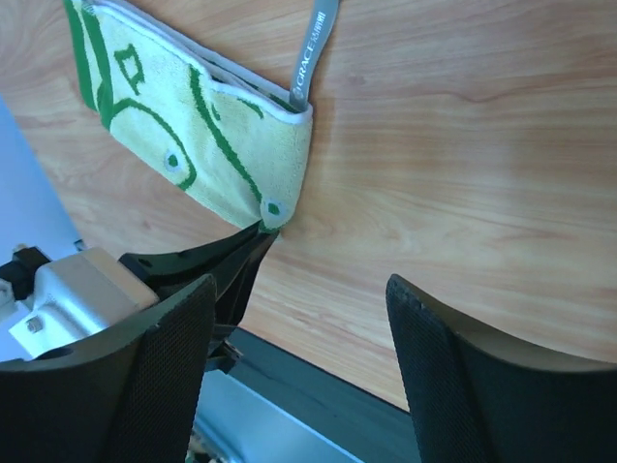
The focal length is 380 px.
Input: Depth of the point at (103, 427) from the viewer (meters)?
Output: That's 0.066m.
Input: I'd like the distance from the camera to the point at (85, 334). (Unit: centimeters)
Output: Roughly 12.3cm from the viewpoint.
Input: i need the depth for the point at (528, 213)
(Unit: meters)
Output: Approximately 0.166m.
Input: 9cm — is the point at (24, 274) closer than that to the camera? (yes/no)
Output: no
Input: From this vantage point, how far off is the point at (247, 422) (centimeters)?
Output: Looks like 61.4cm.
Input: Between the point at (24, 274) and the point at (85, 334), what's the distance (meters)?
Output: Looks like 0.033m.
